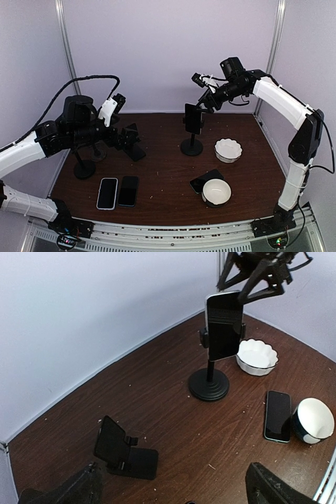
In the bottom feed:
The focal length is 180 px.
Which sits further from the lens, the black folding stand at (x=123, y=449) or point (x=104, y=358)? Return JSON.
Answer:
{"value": "point (x=104, y=358)"}
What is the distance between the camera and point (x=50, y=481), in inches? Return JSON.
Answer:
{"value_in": 13.2}
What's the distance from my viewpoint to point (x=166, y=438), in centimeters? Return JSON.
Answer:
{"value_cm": 40.2}
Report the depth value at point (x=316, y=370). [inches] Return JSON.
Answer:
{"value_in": 18.9}
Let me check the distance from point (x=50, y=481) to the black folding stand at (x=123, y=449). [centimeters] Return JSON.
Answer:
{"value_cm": 27.5}
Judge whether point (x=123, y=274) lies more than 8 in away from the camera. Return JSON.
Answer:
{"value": true}
